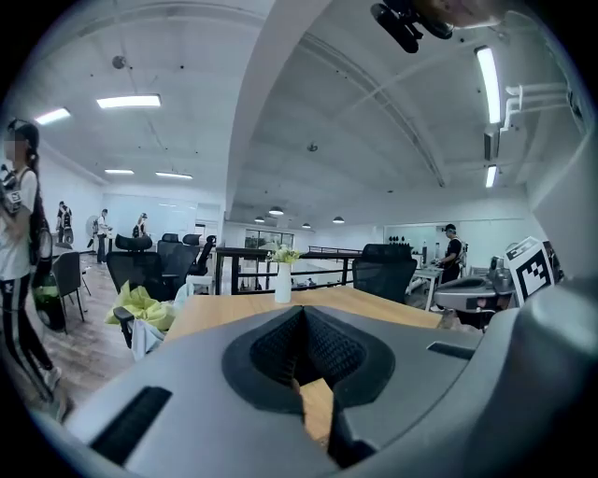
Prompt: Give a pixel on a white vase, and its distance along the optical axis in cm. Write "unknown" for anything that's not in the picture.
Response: (283, 280), 77.4 centimeters

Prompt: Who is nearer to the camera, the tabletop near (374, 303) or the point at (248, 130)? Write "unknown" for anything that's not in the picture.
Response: the tabletop near (374, 303)

